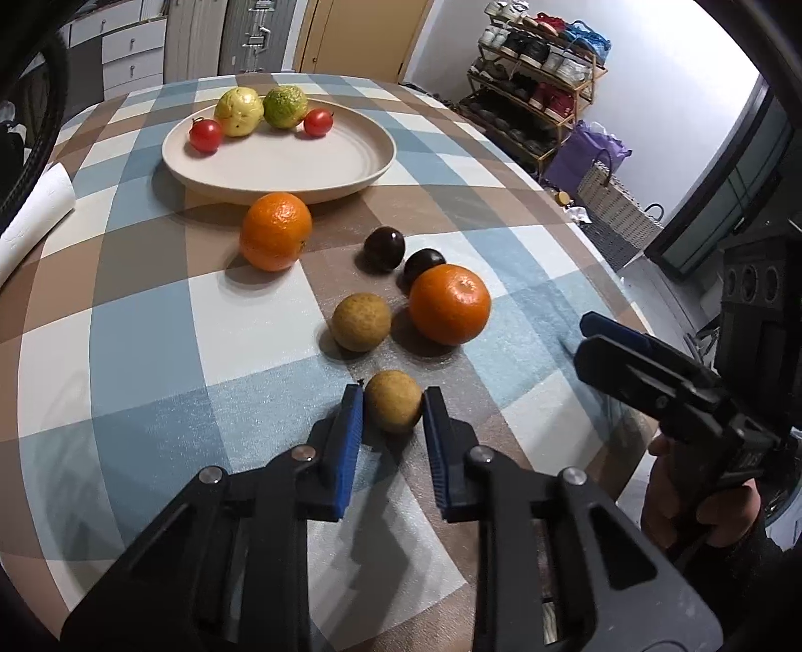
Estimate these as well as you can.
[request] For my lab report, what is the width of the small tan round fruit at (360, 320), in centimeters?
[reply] about 2.6 cm
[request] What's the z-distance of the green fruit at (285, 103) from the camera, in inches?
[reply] about 8.6 in
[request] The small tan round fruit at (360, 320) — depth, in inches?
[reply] about 5.2 in
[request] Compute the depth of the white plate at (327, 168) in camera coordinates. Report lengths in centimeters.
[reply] about 23.0 cm
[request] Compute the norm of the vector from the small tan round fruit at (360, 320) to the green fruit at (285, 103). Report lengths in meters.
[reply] about 0.229 m
